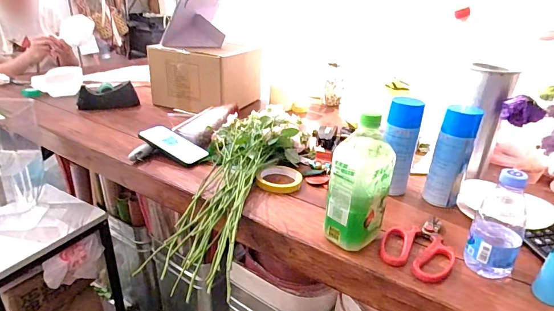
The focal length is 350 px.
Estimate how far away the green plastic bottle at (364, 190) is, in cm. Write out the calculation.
Edge pixels: (372, 112), (345, 250)
Actual size parallel to the image plane ≈ 21.8 cm
Size in the image = sqrt((372 - 345)^2 + (250 - 112)^2) = 141 px
Depth = focal length * actual size / size in the image = 350 * 21.8 / 141 = 54.1 cm
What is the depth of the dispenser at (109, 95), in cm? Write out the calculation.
Edge pixels: (76, 100), (137, 95)
Actual size parallel to the image plane ≈ 19.5 cm
Size in the image = sqrt((137 - 76)^2 + (100 - 95)^2) = 61 px
Depth = focal length * actual size / size in the image = 350 * 19.5 / 61 = 111.9 cm
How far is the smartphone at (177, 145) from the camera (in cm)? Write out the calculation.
Edge pixels: (146, 129), (200, 160)
Actual size parallel to the image plane ≈ 14.8 cm
Size in the image = sqrt((200 - 146)^2 + (160 - 129)^2) = 62 px
Depth = focal length * actual size / size in the image = 350 * 14.8 / 62 = 83.5 cm
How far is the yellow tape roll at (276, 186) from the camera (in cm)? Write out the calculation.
Edge pixels: (256, 178), (302, 180)
Actual size parallel to the image plane ≈ 9.7 cm
Size in the image = sqrt((302 - 256)^2 + (180 - 178)^2) = 46 px
Depth = focal length * actual size / size in the image = 350 * 9.7 / 46 = 73.8 cm
